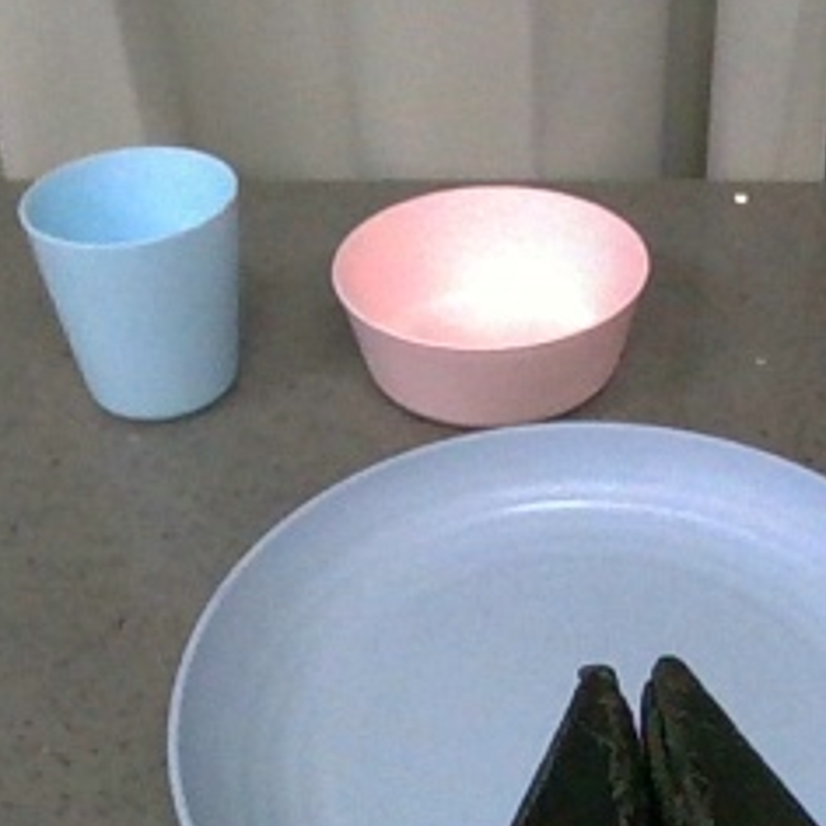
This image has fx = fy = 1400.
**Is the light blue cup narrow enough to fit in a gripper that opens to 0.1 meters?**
yes

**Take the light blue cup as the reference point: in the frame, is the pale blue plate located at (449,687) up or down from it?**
down

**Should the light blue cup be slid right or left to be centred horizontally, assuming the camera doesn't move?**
right

